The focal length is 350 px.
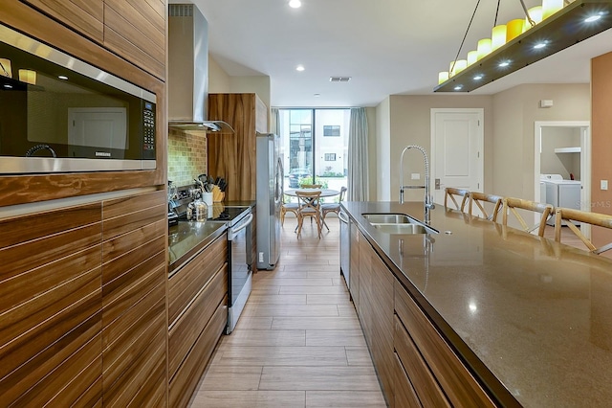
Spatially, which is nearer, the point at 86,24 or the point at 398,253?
the point at 86,24

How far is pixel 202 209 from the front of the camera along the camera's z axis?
285 centimetres

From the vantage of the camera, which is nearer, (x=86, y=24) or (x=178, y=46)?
(x=86, y=24)

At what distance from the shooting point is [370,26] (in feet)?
11.7

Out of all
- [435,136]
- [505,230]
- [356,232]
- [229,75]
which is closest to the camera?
[505,230]

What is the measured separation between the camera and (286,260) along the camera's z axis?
4.91 m

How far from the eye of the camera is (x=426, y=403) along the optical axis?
106cm

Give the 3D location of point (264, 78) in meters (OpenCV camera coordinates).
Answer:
(-0.63, -1.90, 5.37)

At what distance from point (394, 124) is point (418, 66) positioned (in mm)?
1957

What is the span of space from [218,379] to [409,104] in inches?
239

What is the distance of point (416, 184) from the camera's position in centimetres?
686

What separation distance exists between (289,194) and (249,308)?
376cm

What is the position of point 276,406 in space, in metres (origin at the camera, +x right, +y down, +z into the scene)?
(-0.15, 1.07, 1.88)

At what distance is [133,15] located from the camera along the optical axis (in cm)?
117

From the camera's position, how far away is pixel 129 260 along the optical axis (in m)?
1.14

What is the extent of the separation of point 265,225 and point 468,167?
455 cm

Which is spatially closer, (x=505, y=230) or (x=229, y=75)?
(x=505, y=230)

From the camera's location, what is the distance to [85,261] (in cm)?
91

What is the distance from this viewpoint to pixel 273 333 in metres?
2.72

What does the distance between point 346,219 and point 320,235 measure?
10.5ft

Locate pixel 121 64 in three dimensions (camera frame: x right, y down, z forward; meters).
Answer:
(-0.57, -0.43, 1.10)

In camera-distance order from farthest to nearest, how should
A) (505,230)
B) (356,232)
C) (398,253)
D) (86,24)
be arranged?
(356,232), (505,230), (398,253), (86,24)

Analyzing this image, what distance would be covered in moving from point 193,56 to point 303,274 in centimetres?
263
